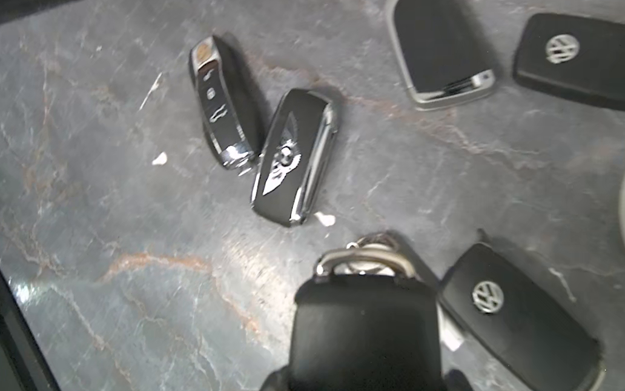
Operator: Estimate, in the real 3D scene, the distance from the spot at pixel column 622, row 374 to the spot at pixel column 377, row 90.
Robot: It's about 0.163 meters.
Operator: Find the distance between the spot at pixel column 377, row 90 and the camera.
Robot: 0.213 meters or so.
Operator: what's the gap in depth from the spot at pixel column 376, row 335 to the spot at pixel column 261, row 167
Robot: It's 0.134 meters farther away.
Operator: I'd like to know the distance between the spot at pixel column 165, row 310 and the spot at pixel column 11, row 80.
Robot: It comes to 0.216 meters.
